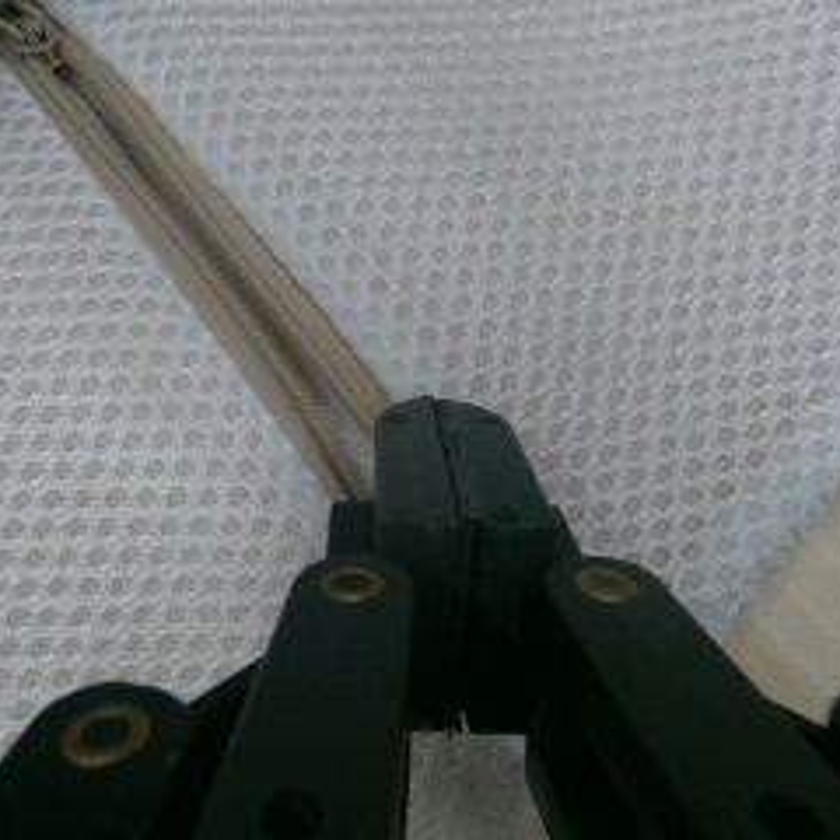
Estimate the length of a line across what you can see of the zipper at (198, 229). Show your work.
Real size: about 1.5 cm
Edge pixels: (160, 260), (231, 203)
Size in pixels = sqrt((231 - 160)^2 + (260 - 203)^2) = 91 px
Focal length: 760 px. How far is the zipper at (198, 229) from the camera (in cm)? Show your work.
Depth = focal length * real size / size in pixels = 760 * 1.5 / 91 = 12.5 cm
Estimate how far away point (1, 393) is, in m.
0.120
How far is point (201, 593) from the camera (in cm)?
10.6
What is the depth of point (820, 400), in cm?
11.4
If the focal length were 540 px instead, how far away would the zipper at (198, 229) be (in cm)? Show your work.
Depth = focal length * real size / size in pixels = 540 * 1.5 / 91 = 8.9 cm
